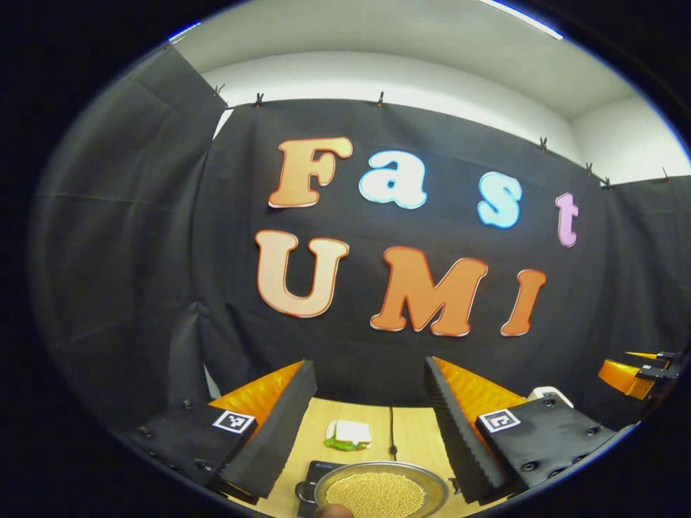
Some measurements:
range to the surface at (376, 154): 73.5cm.
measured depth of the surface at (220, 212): 77.6cm.
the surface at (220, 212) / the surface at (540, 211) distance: 126.0cm.
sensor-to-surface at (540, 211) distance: 65.3cm.
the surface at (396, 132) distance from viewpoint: 72.2cm.
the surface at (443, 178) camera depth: 71.4cm.
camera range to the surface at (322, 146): 73.9cm.
